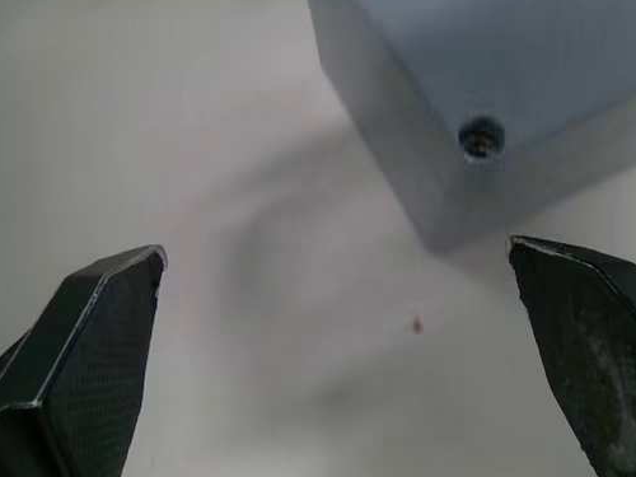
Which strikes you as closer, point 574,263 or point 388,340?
point 574,263

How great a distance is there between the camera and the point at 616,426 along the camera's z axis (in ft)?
0.234

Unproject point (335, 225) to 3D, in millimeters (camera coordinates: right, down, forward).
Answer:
(5, -4, 142)

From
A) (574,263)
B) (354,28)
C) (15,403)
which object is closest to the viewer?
(15,403)

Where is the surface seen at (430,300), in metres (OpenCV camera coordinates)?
(0.029, 0.016, 0.131)

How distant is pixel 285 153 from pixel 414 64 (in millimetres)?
64

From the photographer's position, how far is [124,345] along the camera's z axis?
79mm

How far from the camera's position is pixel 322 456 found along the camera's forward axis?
4.78 inches

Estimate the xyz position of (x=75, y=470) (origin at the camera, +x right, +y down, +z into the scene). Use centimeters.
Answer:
(-3.1, 2.9, 6.3)

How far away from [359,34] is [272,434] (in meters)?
0.096

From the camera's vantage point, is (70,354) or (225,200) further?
(225,200)

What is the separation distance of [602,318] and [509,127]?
34mm

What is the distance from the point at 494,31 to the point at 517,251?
1.61 inches

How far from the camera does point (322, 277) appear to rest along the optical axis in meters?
0.138

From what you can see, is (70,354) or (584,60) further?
(584,60)

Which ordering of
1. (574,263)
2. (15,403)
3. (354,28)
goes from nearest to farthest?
(15,403), (574,263), (354,28)

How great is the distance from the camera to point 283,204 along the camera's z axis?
0.146 meters

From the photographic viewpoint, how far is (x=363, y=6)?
0.325ft

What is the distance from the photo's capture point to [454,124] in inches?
3.48

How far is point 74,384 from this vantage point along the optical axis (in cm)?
6.3

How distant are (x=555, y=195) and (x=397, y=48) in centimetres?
5.8

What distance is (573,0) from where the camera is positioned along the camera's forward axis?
0.301 ft

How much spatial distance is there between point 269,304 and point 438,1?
8.3cm
